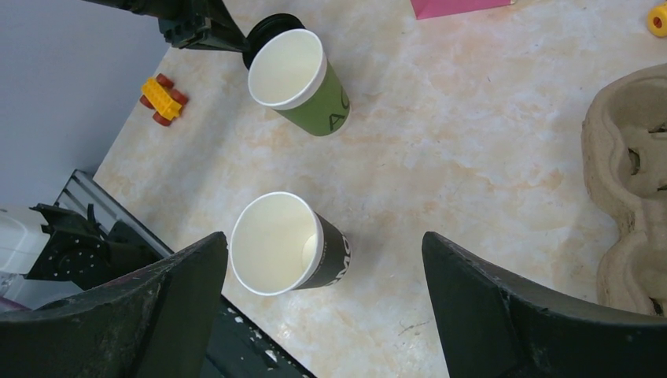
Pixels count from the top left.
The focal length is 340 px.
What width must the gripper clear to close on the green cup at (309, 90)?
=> 80 millimeters
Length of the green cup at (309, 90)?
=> 116 millimeters
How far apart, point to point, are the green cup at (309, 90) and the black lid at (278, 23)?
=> 193 millimeters
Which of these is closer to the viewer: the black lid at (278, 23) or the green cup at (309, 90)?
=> the green cup
